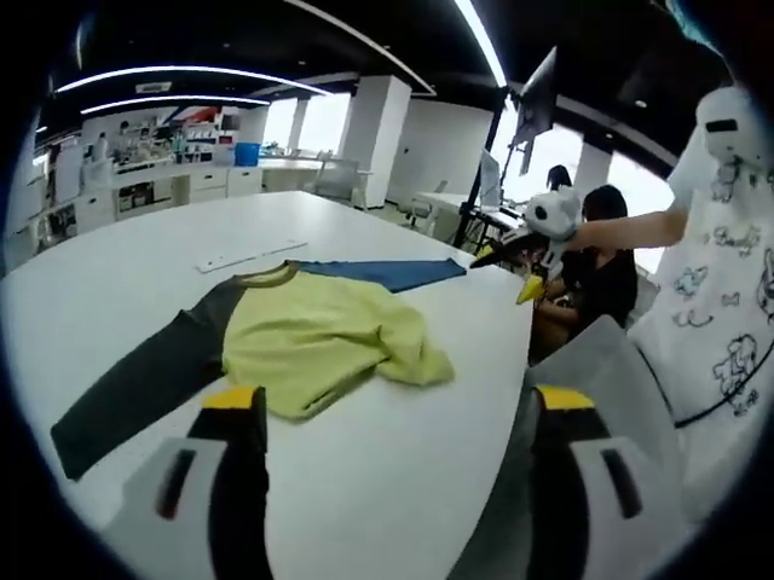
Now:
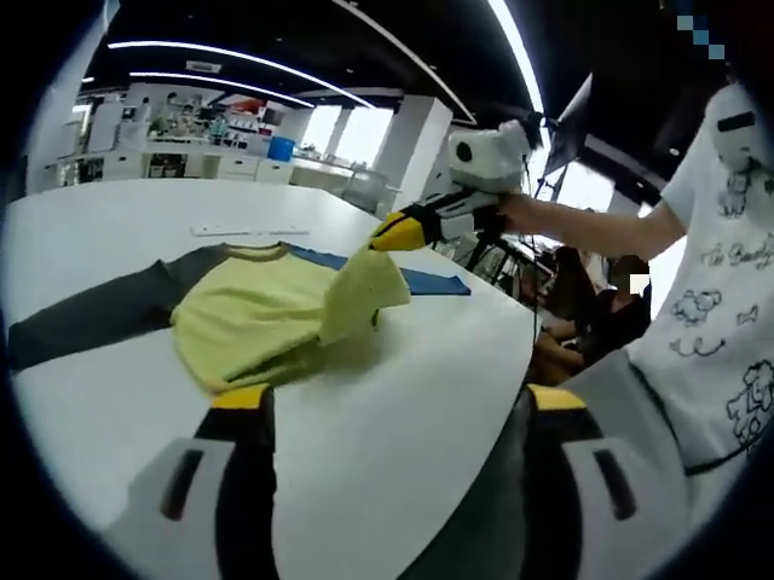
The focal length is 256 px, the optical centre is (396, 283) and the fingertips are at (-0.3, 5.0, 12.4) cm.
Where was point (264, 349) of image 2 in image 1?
[324, 372]
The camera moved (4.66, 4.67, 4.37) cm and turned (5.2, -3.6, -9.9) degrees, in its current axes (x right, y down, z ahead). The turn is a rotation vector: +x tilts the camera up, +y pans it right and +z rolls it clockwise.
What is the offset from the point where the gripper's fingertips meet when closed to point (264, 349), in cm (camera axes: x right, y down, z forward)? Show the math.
Same point in image 1: (324, 372)
Lens distortion: too large to triangulate
Depth by eye ≈ 23.1 cm
Right of the camera ≈ -13.6 cm
Down from the camera ≈ 6.8 cm
From the fingertips = (right, down, depth) − fingertips = (-13.6, 6.8, 23.1) − (-0.3, 5.0, 12.4) = (-13.3, 1.8, 10.7) cm
Between the fingers? no
